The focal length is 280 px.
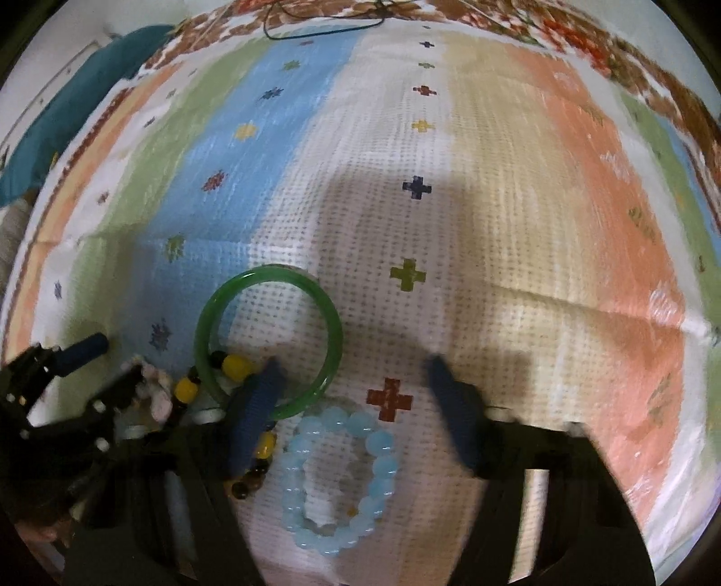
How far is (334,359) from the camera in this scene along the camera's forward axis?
113mm

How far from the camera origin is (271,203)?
0.151m

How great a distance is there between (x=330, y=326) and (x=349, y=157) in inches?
4.16

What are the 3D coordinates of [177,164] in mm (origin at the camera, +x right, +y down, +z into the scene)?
(-158, -113, 183)

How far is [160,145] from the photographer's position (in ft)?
0.655

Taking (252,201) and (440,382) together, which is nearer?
(440,382)

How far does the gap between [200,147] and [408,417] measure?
0.252 meters

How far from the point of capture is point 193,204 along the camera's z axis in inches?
6.40

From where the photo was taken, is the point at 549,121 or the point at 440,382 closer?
the point at 440,382

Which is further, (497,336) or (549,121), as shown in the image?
(549,121)

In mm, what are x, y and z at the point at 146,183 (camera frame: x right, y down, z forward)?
(-195, -102, 183)

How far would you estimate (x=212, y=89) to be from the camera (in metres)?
0.223

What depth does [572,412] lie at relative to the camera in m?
0.097

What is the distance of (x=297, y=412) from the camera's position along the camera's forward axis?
0.109m

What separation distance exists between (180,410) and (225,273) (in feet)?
0.267

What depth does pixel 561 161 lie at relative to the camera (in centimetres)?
14.6

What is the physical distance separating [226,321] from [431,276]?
0.342 feet
